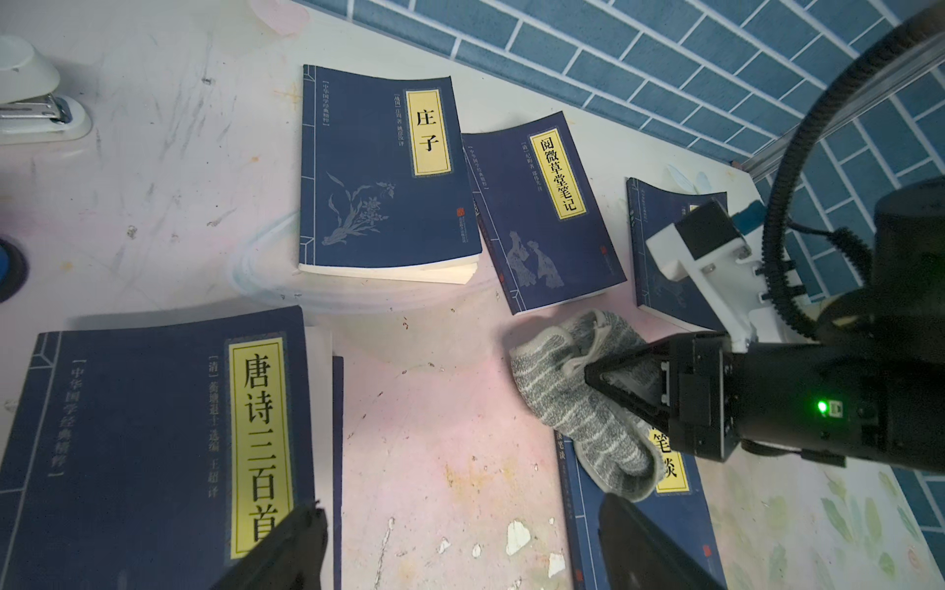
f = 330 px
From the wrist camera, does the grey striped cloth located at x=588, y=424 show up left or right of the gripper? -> Right
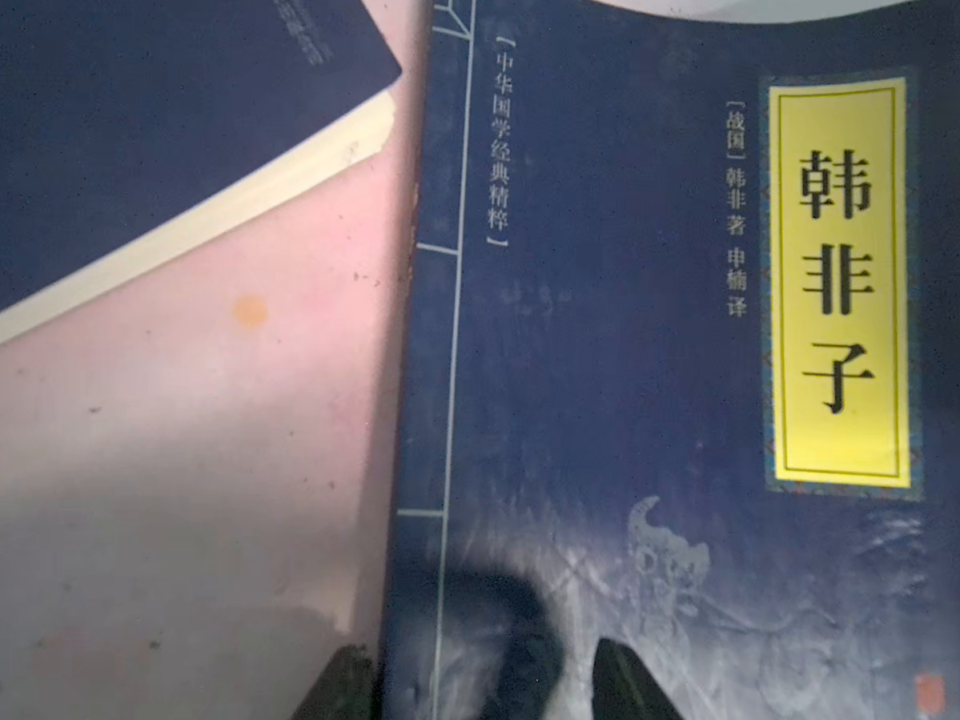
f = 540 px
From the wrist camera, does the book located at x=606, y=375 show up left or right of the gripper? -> Right
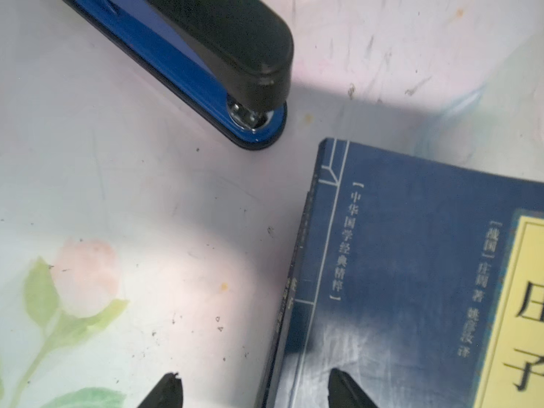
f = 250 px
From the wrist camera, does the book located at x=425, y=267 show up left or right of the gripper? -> Right
